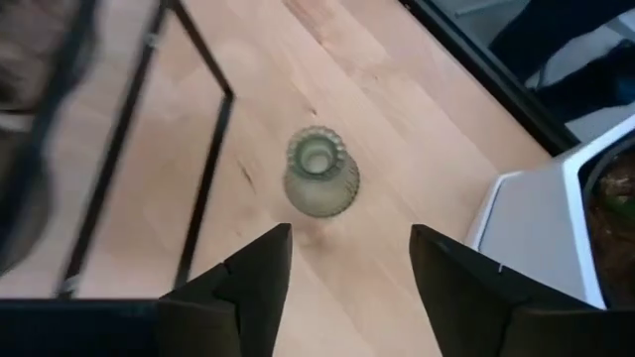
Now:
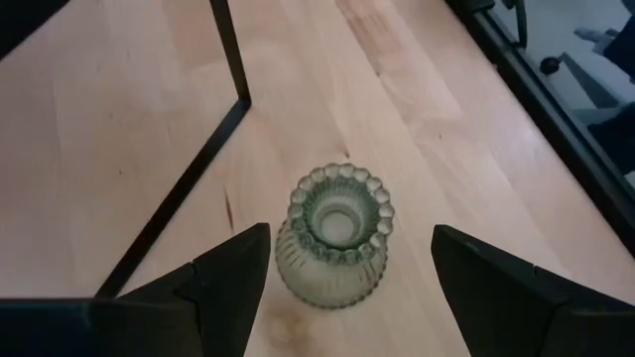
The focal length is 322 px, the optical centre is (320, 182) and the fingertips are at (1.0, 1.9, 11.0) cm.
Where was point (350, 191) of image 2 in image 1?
[319, 141]
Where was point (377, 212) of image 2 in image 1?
[336, 148]
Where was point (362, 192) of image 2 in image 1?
[326, 139]
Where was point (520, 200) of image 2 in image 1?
[440, 109]
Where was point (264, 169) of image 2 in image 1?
[260, 139]
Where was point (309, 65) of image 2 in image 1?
[266, 51]
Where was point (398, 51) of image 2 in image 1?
[329, 18]
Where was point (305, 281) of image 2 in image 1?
[310, 202]
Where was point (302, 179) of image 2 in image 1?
[289, 143]
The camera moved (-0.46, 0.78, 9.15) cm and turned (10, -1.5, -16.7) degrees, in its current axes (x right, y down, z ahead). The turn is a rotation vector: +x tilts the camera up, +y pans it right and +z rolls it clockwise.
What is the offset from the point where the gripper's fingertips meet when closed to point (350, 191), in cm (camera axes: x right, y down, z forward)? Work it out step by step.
In image 1: (319, 141)
Lens distortion: small
Without the rotation = (319, 141) rotated by (-10, 1.5, 16.7) degrees = (331, 199)
Disparity in x = 331 - 350 = -19 px
Pixels from centre = 331 - 320 = 11 px
Depth = (focal length · move right - pixels from centre · move ahead) / disparity = (322 · (-0.46) - 11 · 9.15) / (-19) = (-148.12 - 100.65) / (-19) = -248.77 / (-19) = 13.1 cm
Right of the camera = (x - centre x) · depth / focal length = (350 - 320) · 13.1 / 322 = 1.2 cm
Down from the camera = (y - centre y) · depth / focal length = (191 - 182) · 13.1 / 322 = 0.4 cm
From the fingertips = (right, down, depth) - fingertips = (1.2, 0.4, 13.1) - (1.0, 1.9, 11.0) = (0.2, -1.5, 2.1) cm
Would closing now pinch that exact spot? no
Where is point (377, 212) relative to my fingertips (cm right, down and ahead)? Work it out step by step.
In image 1: (336, 148)
Lens distortion: small
Without the rotation = (336, 148) rotated by (-10, 1.5, 16.7) degrees = (345, 211)
Disparity in x = 345 - 377 = -32 px
Pixels from centre = 345 - 320 = 25 px
Depth = (focal length · move right - pixels from centre · move ahead) / disparity = (322 · (-0.46) - 25 · 9.15) / (-32) = (-148.12 - 228.75) / (-32) = -376.87 / (-32) = 11.8 cm
Right of the camera = (x - centre x) · depth / focal length = (377 - 320) · 11.8 / 322 = 2.1 cm
Down from the camera = (y - centre y) · depth / focal length = (212 - 182) · 11.8 / 322 = 1.1 cm
From the fingertips = (right, down, depth) - fingertips = (2.1, 1.1, 11.8) - (1.0, 1.9, 11.0) = (1.1, -0.8, 0.8) cm
Would closing now pinch that exact spot? maybe
